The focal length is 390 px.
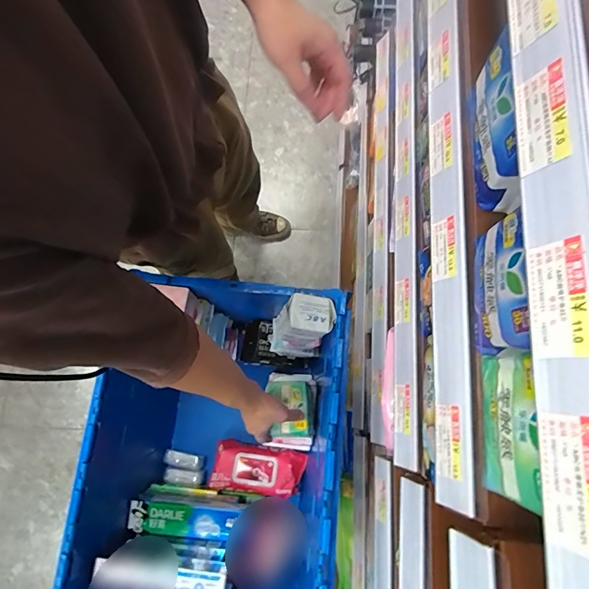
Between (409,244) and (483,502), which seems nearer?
(483,502)

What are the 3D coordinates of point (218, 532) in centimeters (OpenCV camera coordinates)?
(-15.3, 48.1, 79.4)

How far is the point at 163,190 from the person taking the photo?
48.3 cm

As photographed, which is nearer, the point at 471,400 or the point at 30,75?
the point at 30,75

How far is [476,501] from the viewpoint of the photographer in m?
0.33

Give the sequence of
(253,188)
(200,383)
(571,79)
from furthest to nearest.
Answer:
(253,188) > (200,383) > (571,79)

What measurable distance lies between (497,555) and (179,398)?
0.86 meters

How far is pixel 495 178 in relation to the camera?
1.142 ft

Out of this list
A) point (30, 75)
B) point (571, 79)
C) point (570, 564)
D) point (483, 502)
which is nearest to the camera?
point (570, 564)

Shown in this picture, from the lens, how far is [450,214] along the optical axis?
0.40m

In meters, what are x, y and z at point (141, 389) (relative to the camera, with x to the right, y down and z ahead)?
(-0.395, 0.245, 1.011)

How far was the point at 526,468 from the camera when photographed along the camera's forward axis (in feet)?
0.90

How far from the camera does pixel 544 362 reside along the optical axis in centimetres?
21.4

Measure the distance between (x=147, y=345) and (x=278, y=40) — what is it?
35.8 cm

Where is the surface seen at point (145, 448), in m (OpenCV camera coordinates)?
(-0.354, 0.366, 0.932)

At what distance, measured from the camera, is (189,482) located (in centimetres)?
91.9

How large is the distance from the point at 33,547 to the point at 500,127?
1.90m

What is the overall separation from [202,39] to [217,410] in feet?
2.62

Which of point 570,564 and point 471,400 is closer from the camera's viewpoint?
point 570,564

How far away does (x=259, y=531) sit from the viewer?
0.83 metres

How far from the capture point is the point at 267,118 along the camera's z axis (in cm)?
182.7

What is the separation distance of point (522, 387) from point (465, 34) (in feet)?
1.25

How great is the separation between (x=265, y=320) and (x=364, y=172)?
0.57 metres
